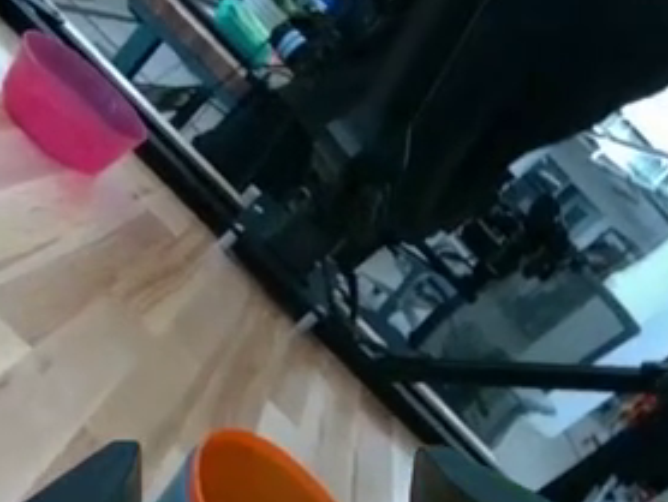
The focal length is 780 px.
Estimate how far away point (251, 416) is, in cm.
53.0
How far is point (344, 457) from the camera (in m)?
0.601
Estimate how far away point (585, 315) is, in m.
2.564
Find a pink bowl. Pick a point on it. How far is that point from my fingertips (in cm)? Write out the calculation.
Where the fingertips would meet: at (291, 483), depth ≈ 11.0 cm
Pink bowl: at (73, 111), depth ≈ 57.3 cm
Forward = object depth - fingertip depth = 57.3 - 11.0 = 46.3 cm
Right of the fingertips ≈ -11.7 cm
Down from the fingertips ≈ -19.3 cm
Distance = √(forward² + right² + down²) = √(46.3² + (-11.7)² + (-19.3)²) = 51.5 cm
